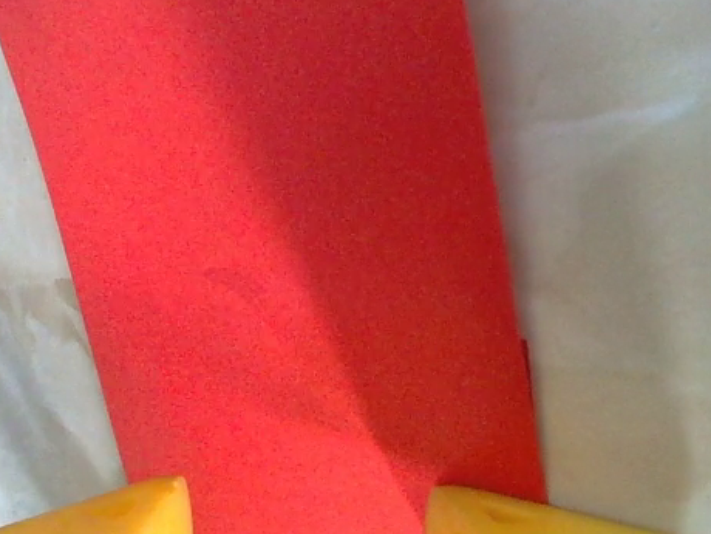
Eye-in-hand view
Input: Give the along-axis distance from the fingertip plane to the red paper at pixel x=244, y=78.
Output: 23 millimetres
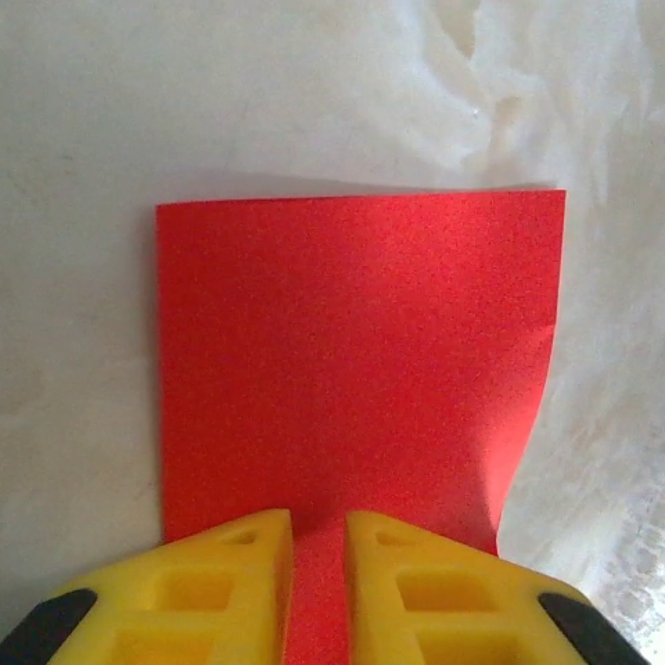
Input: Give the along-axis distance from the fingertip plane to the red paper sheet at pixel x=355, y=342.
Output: 12 millimetres
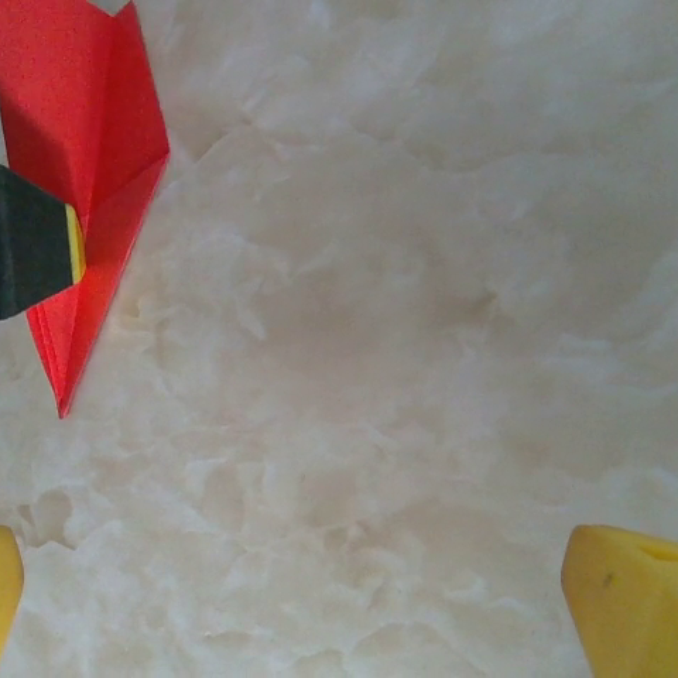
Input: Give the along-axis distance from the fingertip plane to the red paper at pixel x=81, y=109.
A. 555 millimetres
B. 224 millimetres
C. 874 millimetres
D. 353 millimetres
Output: B
